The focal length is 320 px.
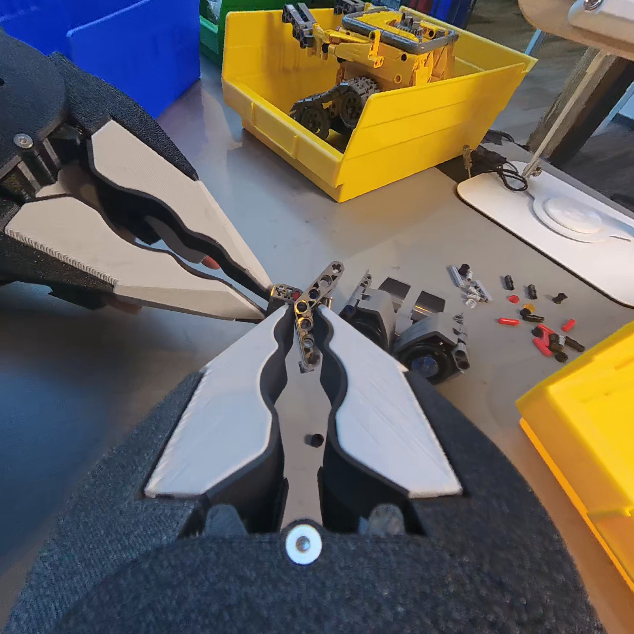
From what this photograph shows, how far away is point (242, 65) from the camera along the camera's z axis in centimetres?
38.1

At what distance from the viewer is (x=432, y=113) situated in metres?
0.33

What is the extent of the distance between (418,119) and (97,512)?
378mm

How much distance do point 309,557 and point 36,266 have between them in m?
0.14

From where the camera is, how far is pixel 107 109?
0.455 ft

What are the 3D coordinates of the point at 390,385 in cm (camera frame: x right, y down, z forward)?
(2.1, 2.0, 8.9)

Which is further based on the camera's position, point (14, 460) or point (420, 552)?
point (14, 460)

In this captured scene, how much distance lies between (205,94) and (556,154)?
2.13 metres

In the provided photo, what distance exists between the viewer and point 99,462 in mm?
165

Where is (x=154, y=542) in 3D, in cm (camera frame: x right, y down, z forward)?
(-2.8, 3.9, 5.1)

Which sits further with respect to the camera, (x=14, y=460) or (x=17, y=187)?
(x=14, y=460)

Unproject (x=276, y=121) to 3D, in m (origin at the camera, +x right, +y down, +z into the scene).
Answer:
(-0.041, -0.194, 0.336)

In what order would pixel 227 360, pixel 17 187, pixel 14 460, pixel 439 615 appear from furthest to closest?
pixel 14 460 → pixel 17 187 → pixel 227 360 → pixel 439 615

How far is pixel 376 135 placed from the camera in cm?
30.4

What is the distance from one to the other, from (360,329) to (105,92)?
169mm

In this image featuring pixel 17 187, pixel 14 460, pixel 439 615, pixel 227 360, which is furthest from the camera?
pixel 14 460

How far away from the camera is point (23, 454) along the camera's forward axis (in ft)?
0.53

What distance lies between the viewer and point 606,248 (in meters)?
0.36

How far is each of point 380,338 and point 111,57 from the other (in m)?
0.35

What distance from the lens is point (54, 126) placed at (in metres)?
0.13

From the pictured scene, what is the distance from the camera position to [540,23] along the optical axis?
294 millimetres
